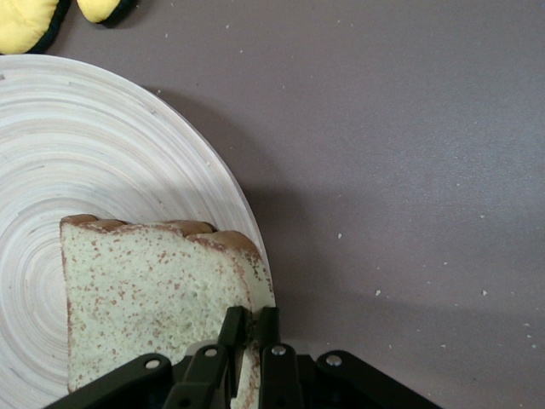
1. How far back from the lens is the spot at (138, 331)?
approx. 7.2 in
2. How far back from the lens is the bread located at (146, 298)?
approx. 7.0 in
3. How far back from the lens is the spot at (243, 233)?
approx. 7.0 in
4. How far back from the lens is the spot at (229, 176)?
approx. 6.8 in
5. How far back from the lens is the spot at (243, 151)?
approx. 8.5 in
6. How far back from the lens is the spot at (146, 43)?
approx. 8.8 in
